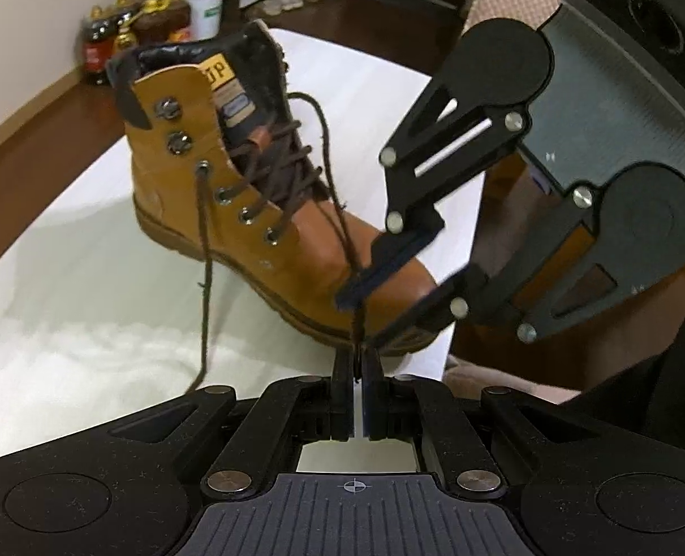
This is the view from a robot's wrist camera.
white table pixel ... (41, 307)
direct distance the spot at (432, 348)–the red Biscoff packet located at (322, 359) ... Not in this picture
